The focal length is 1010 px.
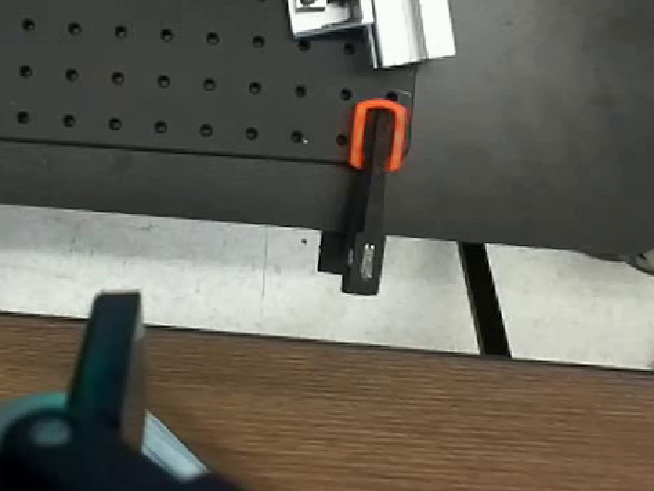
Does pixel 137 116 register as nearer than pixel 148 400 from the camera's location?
Yes

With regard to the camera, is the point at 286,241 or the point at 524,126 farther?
the point at 286,241

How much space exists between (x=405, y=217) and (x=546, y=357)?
0.826m

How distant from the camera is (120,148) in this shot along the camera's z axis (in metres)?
0.581

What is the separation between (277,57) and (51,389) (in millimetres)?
244

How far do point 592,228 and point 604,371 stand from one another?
0.093 m

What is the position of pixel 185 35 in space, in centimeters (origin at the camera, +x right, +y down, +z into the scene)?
(-8.1, -12.1, 57.5)

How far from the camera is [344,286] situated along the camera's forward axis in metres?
0.584

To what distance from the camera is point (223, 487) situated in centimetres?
9.7

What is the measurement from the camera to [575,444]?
2.154ft

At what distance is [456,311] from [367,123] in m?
0.797

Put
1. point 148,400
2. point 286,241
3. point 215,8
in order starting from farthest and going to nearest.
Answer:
point 286,241
point 148,400
point 215,8

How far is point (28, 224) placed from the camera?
4.199ft

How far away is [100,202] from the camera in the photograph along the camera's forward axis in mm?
585

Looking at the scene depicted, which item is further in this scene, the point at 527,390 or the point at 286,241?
the point at 286,241

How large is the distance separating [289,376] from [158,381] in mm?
81

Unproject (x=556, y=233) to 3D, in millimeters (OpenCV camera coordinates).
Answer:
(138, -8, 627)

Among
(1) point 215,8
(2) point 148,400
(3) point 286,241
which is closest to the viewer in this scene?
(1) point 215,8

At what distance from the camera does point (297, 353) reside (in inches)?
24.86

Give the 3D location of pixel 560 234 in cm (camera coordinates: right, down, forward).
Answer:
(14.0, -0.7, 62.7)

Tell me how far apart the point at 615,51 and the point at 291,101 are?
0.197 metres

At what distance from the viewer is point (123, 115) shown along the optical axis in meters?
0.575

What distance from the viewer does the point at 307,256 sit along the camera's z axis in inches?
52.04
